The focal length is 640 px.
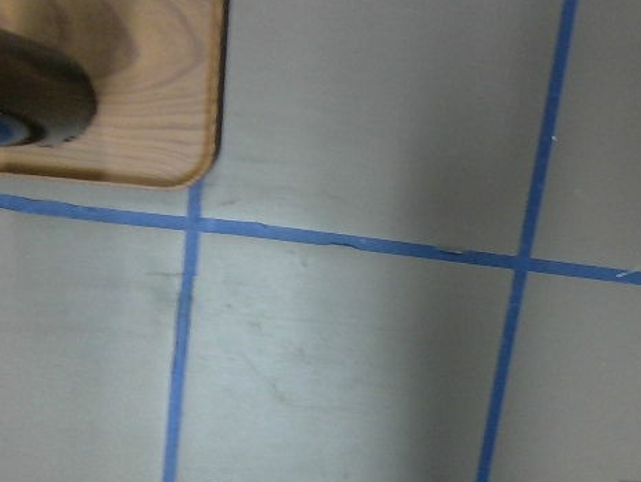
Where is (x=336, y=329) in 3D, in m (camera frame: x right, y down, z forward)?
(0.012, 0.066, 0.472)

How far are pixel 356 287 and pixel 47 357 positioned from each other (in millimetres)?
236

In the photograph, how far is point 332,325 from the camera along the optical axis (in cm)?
47.2

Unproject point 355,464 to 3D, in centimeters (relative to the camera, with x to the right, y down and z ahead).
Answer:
(2.7, 17.3, 48.6)

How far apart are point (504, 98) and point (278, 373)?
0.259m

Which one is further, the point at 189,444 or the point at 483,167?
the point at 189,444

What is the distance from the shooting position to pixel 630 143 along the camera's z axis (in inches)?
17.41

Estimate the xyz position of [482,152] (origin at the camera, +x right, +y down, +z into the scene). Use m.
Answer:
(0.115, -0.063, 0.449)

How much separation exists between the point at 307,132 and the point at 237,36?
80mm

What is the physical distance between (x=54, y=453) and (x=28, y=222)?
177 mm

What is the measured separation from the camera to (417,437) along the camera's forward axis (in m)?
0.480

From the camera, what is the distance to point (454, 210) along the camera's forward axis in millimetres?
455

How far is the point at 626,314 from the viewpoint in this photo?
1.506 feet

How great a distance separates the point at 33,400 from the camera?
19.34 inches

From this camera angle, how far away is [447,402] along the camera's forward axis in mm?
475

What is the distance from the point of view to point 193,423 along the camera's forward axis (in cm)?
48.8

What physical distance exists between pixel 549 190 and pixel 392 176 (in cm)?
11.4

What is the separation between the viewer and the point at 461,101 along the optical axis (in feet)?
1.459

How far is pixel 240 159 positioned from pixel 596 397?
0.321 m

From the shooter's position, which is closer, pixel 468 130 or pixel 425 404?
pixel 468 130

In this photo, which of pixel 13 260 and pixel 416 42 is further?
pixel 13 260
